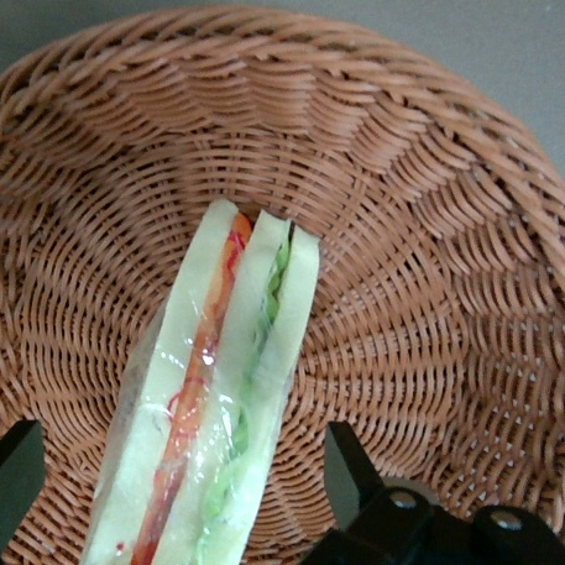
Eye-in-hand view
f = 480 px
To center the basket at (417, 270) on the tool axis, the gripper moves 10 centimeters to the right and 5 centimeters up.
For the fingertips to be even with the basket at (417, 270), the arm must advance 5 centimeters.
